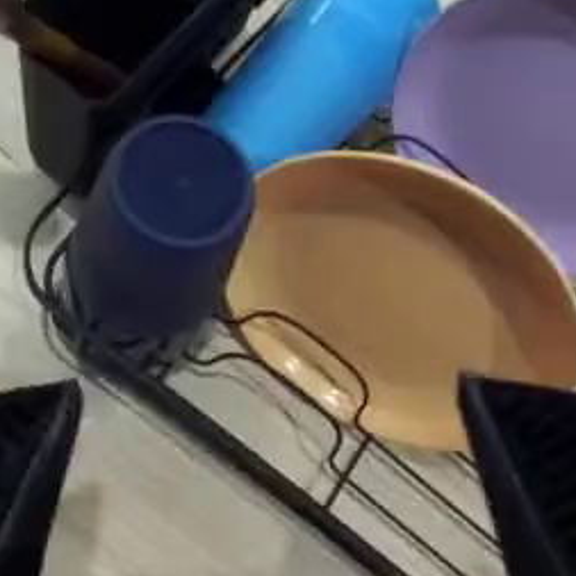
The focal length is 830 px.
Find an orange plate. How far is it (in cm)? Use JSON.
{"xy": [388, 256], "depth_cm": 37.9}
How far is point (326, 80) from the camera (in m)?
0.416
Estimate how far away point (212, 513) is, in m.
0.429
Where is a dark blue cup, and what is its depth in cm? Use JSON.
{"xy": [160, 231], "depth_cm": 28.6}
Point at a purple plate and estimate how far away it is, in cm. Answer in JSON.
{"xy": [570, 92], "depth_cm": 42.9}
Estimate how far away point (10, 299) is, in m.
0.425
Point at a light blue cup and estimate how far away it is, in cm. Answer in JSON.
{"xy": [310, 83], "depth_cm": 41.3}
